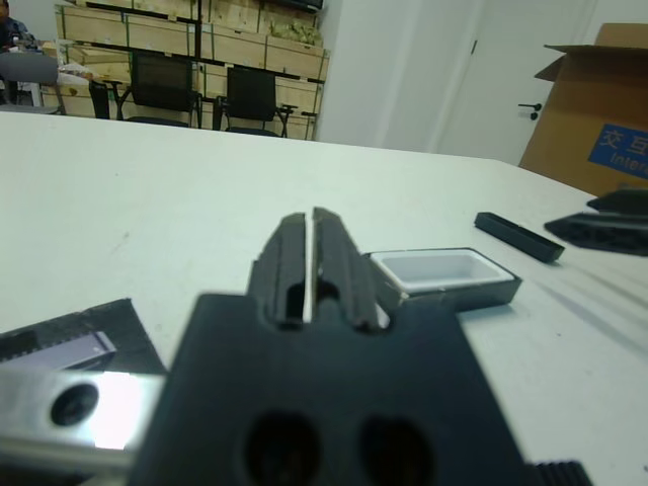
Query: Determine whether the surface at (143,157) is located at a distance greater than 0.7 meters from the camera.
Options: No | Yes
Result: No
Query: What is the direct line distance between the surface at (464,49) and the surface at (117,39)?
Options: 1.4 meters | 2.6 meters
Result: 2.6 meters
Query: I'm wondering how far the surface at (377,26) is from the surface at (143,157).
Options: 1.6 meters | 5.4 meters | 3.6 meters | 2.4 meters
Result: 2.4 meters
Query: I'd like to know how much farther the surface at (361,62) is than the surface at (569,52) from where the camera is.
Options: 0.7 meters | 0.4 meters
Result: 0.7 meters
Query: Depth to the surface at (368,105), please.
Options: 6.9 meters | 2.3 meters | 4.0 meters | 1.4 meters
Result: 2.3 meters
